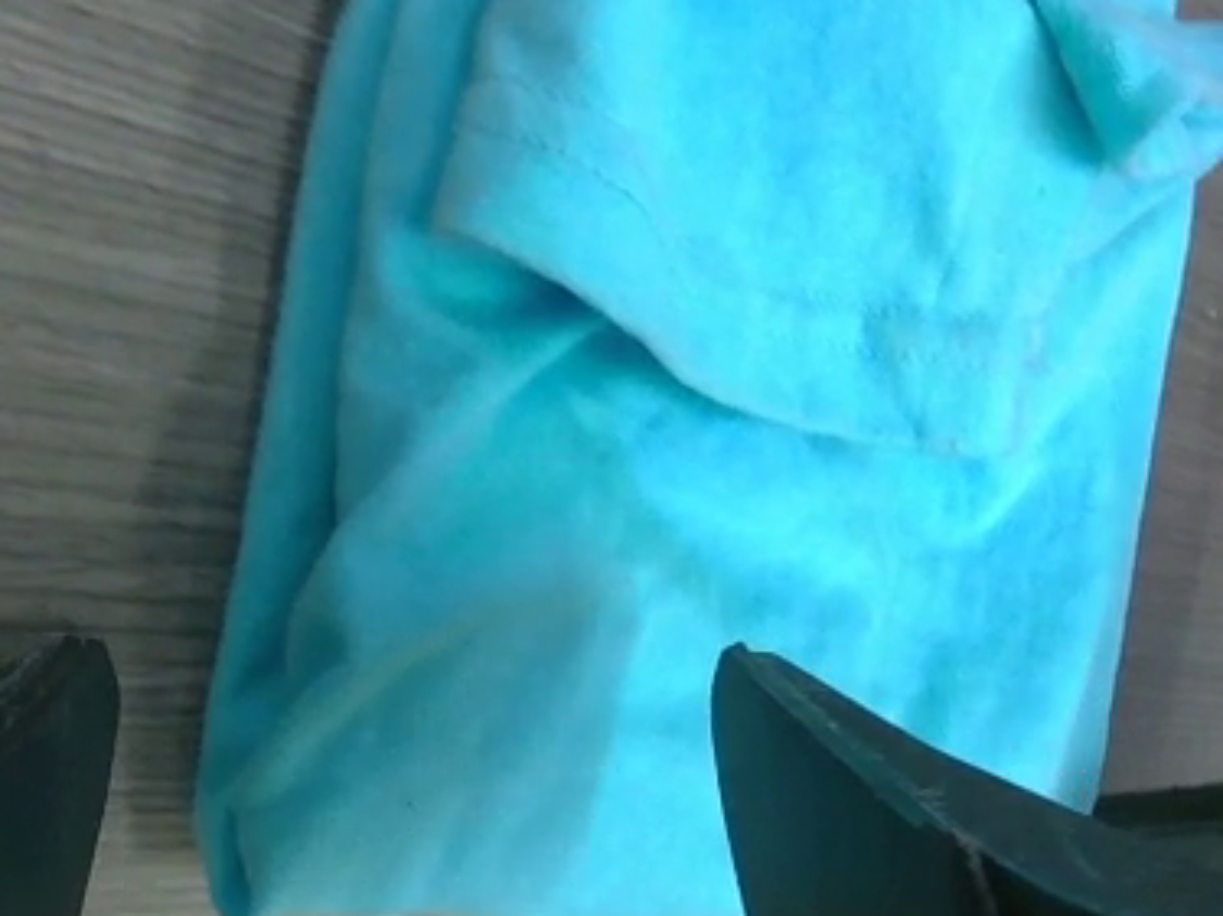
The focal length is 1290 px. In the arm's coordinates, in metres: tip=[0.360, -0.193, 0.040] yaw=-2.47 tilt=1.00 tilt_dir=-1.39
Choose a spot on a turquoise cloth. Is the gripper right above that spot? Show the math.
Turquoise cloth: at (771, 115)
Going straight down, the gripper lands at: (401, 677)
Gap right in the picture ≈ 0.049 m
Gap up in the picture ≈ 0.070 m
Picture right, in the arm's axes = (cos(yaw), sin(yaw)) = (cos(-2.47), sin(-2.47)) = (-0.783, -0.622)
Picture up, in the arm's axes = (-sin(yaw), cos(yaw)) = (0.622, -0.783)
Move = gap right × picture right + gap up × picture up = 0.049 × (-0.783, -0.622) + 0.070 × (0.622, -0.783) = (0.005, -0.085) m
New position = tip + move = (0.360, -0.193) + (0.005, -0.085) = (0.365, -0.278) m
Length of the move = √(0.005² + (-0.085)²) = 0.085 m
Lined up (within 0.02 m)? 0.085 ≥ 0.02, so no
